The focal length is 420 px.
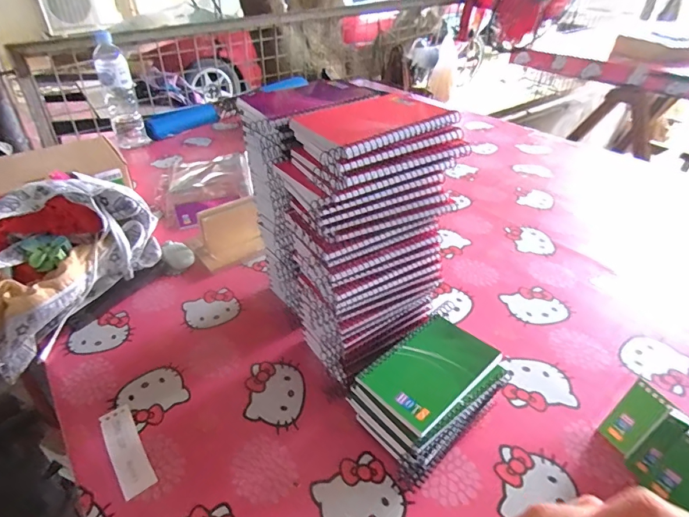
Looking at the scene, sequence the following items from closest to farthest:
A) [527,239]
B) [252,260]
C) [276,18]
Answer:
[252,260] < [527,239] < [276,18]

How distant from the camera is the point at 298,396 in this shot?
0.483 m

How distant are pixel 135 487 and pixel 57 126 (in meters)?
1.107

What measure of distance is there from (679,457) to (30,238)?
2.588ft

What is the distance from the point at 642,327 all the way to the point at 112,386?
2.232 feet

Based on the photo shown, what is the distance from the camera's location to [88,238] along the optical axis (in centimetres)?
60.1

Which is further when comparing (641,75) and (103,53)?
(641,75)

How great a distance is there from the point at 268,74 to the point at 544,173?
0.933m

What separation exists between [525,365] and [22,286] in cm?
65.5

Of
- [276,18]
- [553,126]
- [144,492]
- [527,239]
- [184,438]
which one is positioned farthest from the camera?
[553,126]

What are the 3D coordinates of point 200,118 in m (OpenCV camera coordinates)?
(-0.420, -0.407, 1.183)

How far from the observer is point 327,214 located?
1.187 ft

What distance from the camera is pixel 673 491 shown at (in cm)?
40.2

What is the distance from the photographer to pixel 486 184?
3.009 ft

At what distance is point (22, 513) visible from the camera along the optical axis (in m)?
1.079

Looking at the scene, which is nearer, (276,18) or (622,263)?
(622,263)

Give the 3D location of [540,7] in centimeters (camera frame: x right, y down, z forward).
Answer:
(70.3, -91.3, 161.4)

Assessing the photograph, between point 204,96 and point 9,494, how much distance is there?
1350 mm

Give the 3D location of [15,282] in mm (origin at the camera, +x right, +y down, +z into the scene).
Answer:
(-442, 33, 521)

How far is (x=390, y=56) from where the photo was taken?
1583mm

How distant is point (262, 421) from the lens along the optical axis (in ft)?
1.493

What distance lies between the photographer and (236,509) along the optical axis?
38.5 centimetres

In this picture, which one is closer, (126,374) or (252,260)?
(126,374)
